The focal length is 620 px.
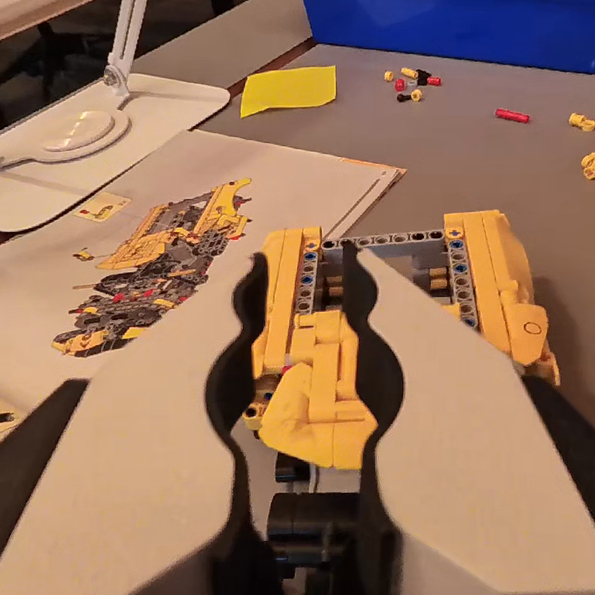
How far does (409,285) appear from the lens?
118mm

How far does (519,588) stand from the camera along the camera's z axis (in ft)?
0.210

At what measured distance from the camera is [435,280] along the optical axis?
0.271 m

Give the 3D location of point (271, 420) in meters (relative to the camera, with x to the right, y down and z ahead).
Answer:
(-0.007, 0.037, 0.186)

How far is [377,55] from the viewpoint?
1.819 feet

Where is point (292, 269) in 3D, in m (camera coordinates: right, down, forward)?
(-0.002, -0.012, 0.269)

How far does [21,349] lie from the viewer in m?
0.304

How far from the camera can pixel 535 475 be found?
0.077 metres

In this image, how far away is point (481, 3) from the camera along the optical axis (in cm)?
47.0

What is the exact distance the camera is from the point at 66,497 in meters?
0.075

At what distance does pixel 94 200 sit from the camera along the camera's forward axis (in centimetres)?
44.3
